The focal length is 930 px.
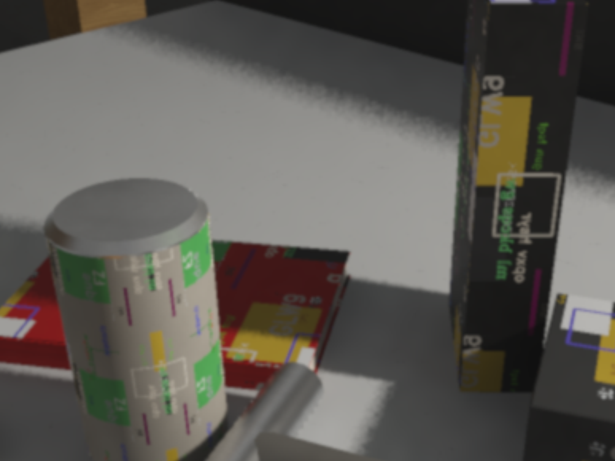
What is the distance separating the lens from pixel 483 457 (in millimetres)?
423

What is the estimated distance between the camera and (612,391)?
15.35 inches

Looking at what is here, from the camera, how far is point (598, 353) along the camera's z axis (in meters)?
0.415

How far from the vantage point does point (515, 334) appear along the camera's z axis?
0.448 m

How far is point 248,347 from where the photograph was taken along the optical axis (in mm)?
477
